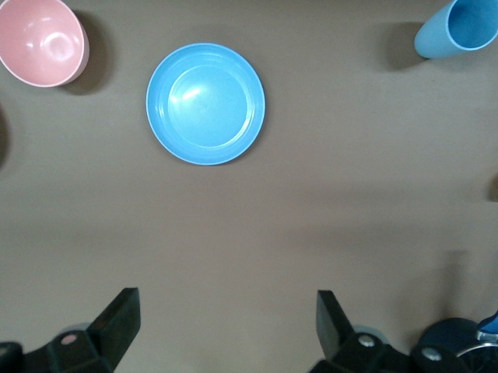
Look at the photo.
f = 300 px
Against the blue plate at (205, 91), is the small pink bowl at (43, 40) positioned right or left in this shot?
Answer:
Left.
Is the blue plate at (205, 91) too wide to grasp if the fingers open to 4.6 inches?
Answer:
Yes.
